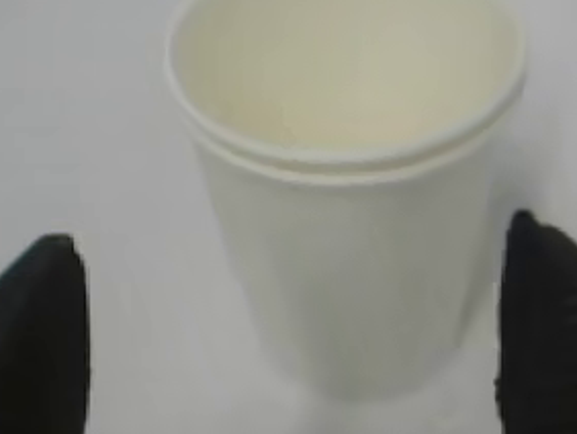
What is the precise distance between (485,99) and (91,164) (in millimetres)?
143

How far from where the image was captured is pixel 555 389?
4.08 inches

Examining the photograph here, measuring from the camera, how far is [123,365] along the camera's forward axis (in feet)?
0.840

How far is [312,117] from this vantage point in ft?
0.828

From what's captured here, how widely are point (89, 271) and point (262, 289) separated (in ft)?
0.241

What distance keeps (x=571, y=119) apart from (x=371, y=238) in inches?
5.33

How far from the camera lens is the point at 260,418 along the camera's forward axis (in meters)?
0.242

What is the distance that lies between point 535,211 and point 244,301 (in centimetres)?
8.4

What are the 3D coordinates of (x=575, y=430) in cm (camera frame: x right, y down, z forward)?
(2.7, 2.0, 9.9)

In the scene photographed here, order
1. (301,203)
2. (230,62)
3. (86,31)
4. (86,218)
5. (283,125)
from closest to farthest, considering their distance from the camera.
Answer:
(301,203)
(230,62)
(283,125)
(86,218)
(86,31)

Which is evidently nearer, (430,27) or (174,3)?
(430,27)

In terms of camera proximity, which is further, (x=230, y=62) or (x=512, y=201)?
(x=512, y=201)

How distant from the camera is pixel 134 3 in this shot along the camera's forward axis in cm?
36.9

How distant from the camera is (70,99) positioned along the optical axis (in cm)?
33.2

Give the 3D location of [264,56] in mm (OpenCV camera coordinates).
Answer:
(-6, -37, 232)

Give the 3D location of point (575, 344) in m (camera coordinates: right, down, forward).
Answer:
(0.027, 0.012, 0.097)

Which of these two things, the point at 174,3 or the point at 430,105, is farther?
the point at 174,3

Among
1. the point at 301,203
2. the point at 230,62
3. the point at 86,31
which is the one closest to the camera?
the point at 301,203

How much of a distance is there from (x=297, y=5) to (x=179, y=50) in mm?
41

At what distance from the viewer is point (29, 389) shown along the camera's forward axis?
99 mm

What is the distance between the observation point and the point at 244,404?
24.5cm

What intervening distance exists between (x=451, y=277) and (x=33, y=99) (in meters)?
0.172

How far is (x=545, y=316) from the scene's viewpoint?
105 mm
